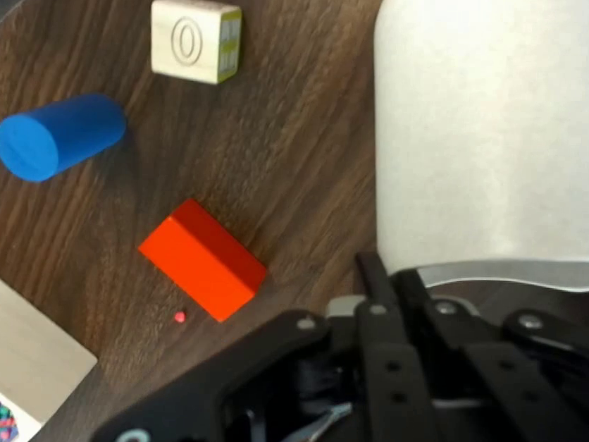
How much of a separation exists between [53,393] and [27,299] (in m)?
0.068

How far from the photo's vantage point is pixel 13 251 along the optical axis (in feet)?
1.075

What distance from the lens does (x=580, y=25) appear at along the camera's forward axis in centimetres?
15.0

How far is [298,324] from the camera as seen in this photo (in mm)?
120

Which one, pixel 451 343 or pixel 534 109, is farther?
pixel 534 109

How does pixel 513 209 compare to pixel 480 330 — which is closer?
pixel 480 330

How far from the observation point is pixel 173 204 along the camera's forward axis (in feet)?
0.949

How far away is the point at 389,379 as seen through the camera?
0.094 metres

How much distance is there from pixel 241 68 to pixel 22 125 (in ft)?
0.329

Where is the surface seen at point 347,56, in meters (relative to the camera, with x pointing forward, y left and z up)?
(0.237, -0.024, 0.075)

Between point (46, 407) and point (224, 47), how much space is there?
0.231m

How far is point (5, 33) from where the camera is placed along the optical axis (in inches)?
10.49

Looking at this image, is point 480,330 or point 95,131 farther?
point 95,131

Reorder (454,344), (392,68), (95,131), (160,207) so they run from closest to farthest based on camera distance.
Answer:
(454,344)
(392,68)
(95,131)
(160,207)

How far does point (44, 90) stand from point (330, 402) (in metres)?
0.236

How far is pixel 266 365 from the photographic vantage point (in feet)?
0.344

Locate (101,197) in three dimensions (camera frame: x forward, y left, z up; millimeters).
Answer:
(297, 111, 14)

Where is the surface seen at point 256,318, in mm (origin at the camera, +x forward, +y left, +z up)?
(311, 23, -59)

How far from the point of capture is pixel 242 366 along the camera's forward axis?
0.105 metres

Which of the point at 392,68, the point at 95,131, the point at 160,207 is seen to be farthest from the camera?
the point at 160,207

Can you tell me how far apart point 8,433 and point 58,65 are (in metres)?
0.273

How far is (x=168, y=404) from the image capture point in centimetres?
9.4

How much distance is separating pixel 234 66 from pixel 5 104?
0.448ft
